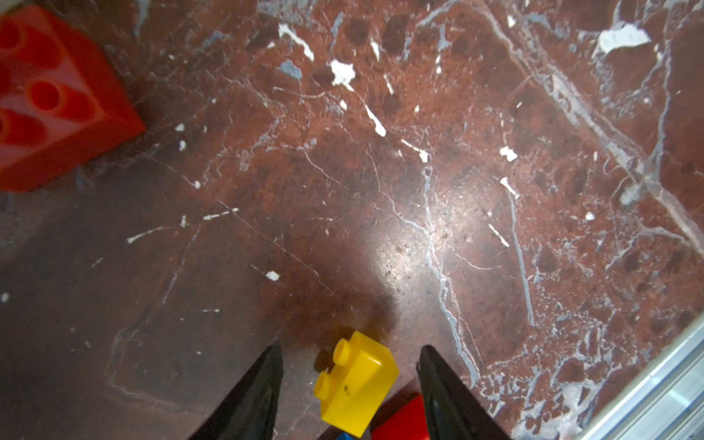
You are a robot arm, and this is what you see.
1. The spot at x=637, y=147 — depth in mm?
123 mm
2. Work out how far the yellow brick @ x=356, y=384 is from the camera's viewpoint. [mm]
100 mm
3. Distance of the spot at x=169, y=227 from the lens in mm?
98 mm
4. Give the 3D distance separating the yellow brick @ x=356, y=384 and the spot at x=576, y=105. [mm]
154 mm
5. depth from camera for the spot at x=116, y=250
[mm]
96 mm
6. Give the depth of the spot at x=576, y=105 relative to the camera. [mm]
116 mm
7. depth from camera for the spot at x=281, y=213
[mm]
104 mm
